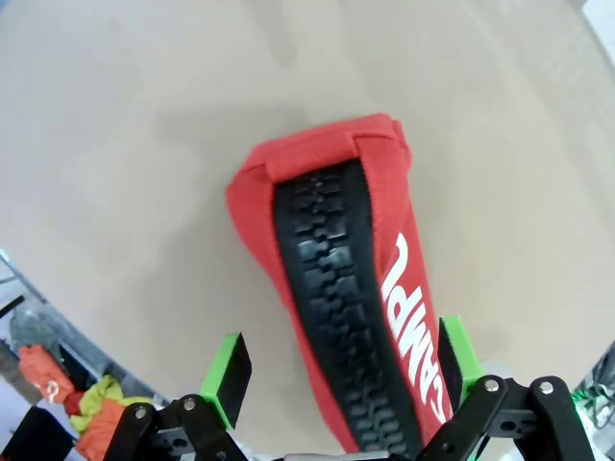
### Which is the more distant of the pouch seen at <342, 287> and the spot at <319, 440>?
spot at <319, 440>

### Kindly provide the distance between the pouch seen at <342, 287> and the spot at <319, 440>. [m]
0.203

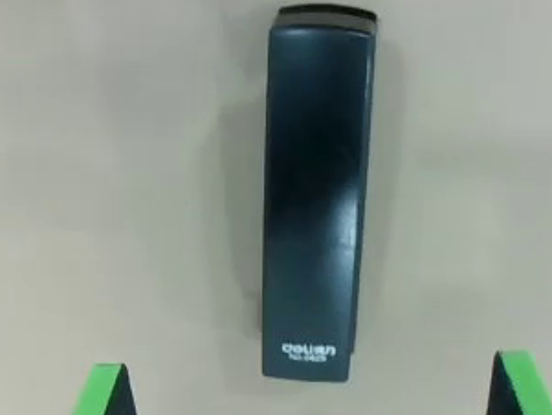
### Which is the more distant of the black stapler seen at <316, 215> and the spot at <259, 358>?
spot at <259, 358>

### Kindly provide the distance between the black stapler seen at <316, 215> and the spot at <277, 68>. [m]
0.042

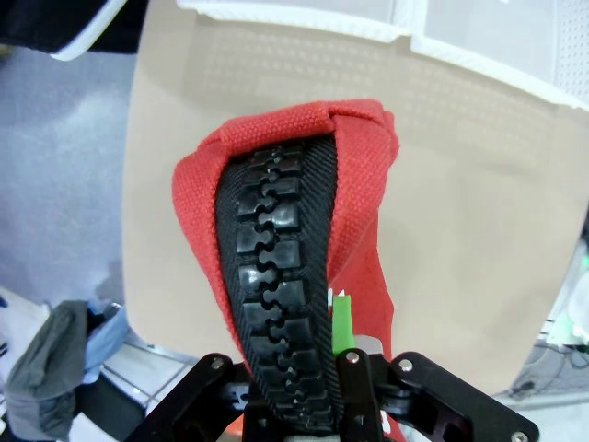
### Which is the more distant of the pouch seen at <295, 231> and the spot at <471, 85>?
spot at <471, 85>

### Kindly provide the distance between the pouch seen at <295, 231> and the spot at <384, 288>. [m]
0.119

